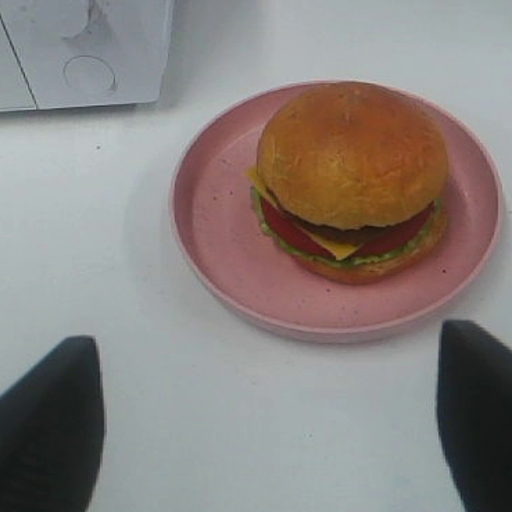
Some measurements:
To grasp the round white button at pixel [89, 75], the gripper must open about thirty-five millimetres.
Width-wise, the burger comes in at one hundred ten millimetres.
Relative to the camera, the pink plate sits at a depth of four hundred twenty-six millimetres.
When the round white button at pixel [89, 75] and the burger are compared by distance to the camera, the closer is the burger.
